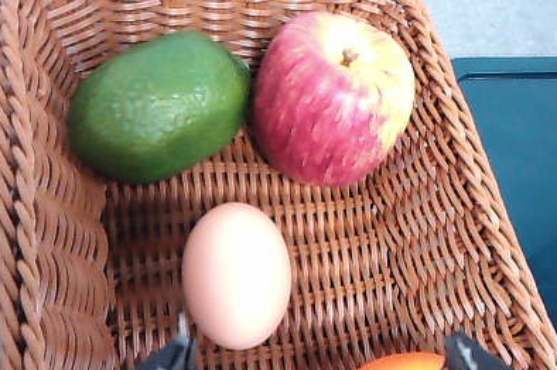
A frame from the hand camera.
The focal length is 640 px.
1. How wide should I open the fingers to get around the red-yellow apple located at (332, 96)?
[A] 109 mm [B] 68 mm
[B] 68 mm
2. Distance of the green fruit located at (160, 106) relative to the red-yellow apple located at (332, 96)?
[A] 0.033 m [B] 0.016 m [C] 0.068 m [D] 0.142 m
[C] 0.068 m
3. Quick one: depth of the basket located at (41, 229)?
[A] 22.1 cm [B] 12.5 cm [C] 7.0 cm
[A] 22.1 cm
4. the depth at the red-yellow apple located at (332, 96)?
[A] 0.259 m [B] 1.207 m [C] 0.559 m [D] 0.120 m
[A] 0.259 m
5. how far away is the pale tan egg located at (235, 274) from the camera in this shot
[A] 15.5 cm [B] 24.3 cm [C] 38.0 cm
[B] 24.3 cm
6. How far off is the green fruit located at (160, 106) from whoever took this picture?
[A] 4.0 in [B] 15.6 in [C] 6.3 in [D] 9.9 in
[D] 9.9 in
